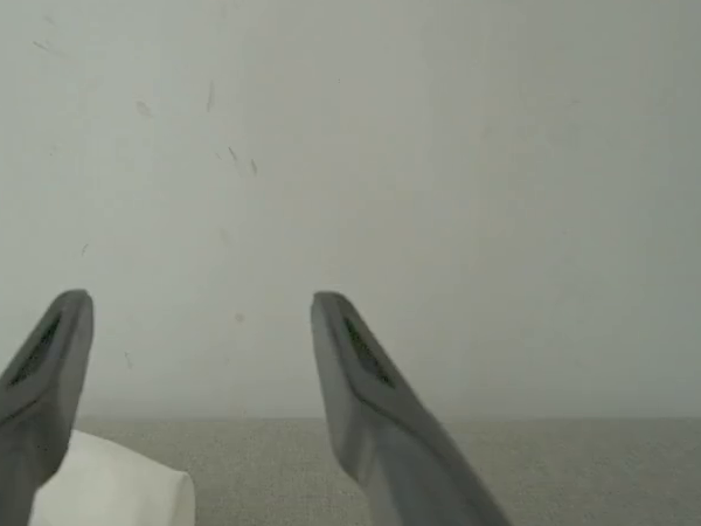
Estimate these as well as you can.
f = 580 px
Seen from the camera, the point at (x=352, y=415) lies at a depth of 8 cm.
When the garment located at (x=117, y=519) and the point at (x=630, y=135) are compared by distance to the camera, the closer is the garment located at (x=117, y=519).
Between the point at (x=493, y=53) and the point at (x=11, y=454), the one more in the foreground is the point at (x=11, y=454).
